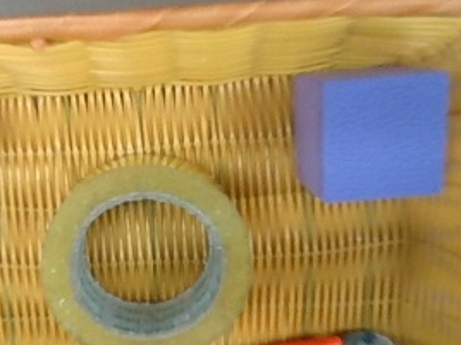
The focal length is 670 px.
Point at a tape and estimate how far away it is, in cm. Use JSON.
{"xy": [110, 325], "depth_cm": 36.8}
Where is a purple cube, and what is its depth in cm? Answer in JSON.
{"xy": [370, 127], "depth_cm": 32.5}
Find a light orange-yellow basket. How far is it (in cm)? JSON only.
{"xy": [73, 93], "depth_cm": 38.4}
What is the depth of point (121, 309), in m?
0.39
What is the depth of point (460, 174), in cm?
35.9
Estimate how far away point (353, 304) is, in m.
0.41
